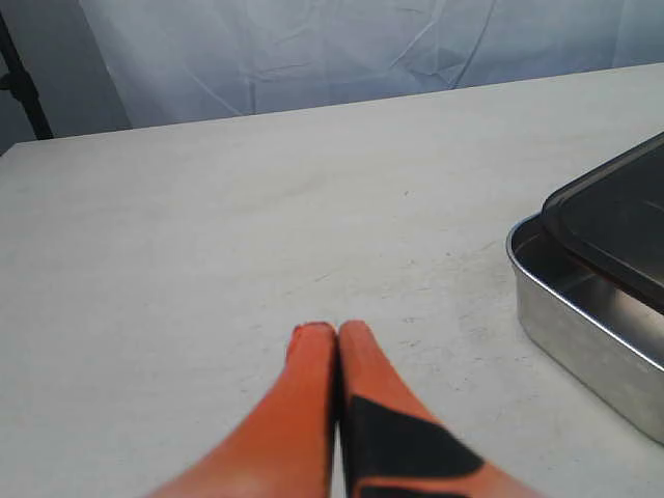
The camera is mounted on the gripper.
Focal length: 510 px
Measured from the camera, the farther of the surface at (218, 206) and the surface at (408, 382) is the surface at (218, 206).
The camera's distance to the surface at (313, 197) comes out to 49.1 centimetres.
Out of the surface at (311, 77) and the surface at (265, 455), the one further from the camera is the surface at (311, 77).
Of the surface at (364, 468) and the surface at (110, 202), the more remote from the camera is the surface at (110, 202).
